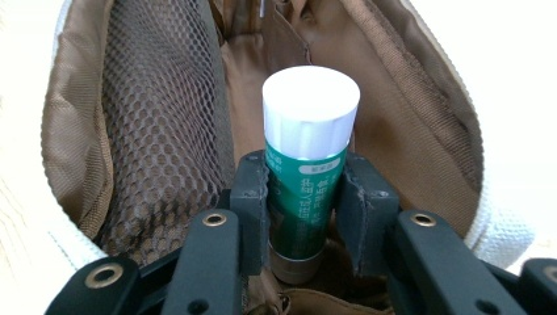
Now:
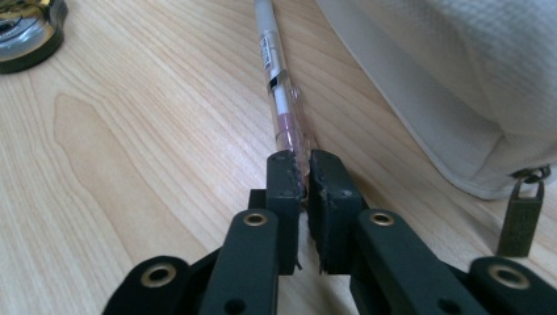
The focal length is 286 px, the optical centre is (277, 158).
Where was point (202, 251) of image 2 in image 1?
out of view
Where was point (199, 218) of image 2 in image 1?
out of view
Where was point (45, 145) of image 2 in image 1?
out of view
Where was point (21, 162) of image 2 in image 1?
out of view
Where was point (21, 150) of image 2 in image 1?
out of view
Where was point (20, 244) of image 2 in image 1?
out of view
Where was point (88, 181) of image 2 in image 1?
out of view
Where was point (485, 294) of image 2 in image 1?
on the gripper
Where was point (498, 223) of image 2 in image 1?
out of view
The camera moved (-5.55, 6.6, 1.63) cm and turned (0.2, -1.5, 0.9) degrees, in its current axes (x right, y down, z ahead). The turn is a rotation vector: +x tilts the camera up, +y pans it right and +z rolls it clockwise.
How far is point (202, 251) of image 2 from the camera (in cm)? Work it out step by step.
Same point in image 1: out of view, so can't triangulate
Estimated depth ≈ 10.4 cm
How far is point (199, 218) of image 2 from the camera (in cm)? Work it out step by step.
Same point in image 1: out of view, so can't triangulate
Estimated depth ≈ 11.1 cm
